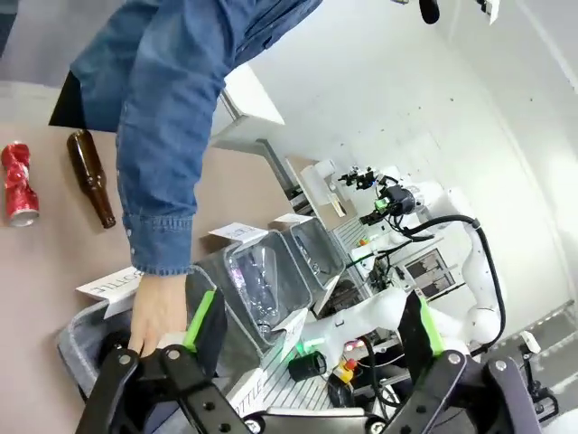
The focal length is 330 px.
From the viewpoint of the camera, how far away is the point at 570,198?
2.273 m

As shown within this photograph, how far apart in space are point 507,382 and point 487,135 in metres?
3.531

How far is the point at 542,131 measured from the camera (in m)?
2.344

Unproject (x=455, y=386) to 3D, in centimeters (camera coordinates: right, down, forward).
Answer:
(5.0, 4.9, 8.1)

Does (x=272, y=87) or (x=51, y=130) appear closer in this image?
(x=51, y=130)

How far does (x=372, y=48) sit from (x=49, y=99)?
309.9cm

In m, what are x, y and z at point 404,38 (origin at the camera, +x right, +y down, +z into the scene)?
(1.243, -1.986, 3.018)

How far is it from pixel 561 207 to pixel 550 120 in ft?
2.850

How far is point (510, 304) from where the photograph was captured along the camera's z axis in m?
2.977

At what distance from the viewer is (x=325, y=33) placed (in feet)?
10.362

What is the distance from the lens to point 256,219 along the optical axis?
1.020 meters

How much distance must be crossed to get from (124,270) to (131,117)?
276mm

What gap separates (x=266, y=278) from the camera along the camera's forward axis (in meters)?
0.880

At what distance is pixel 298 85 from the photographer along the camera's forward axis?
11.541 feet

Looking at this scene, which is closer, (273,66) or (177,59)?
(177,59)

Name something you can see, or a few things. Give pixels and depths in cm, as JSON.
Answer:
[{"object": "brown bottle", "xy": [89, 177], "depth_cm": 49.4}, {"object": "crushed red can", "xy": [17, 183], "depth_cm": 35.8}]

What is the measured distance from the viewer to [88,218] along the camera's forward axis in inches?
19.90
